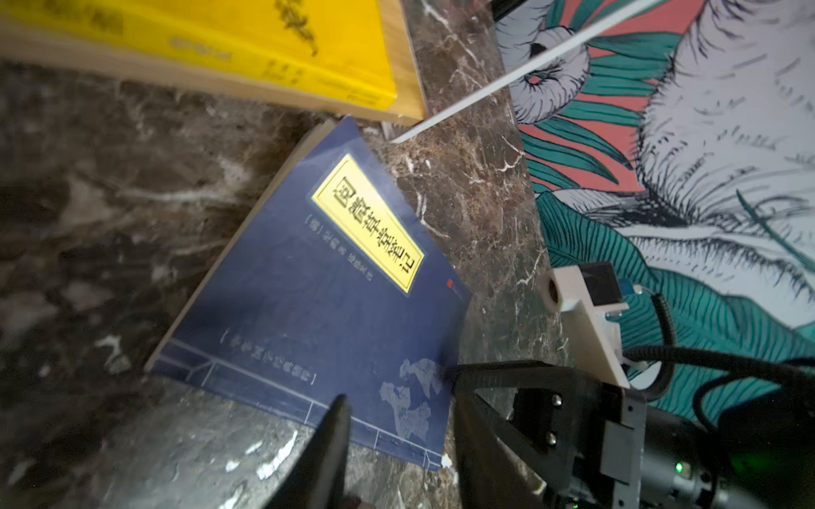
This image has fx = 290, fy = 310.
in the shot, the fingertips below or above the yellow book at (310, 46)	below
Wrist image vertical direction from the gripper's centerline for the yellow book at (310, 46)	up
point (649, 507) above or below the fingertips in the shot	below
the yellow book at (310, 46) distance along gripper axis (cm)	8.1
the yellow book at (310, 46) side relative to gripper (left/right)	left
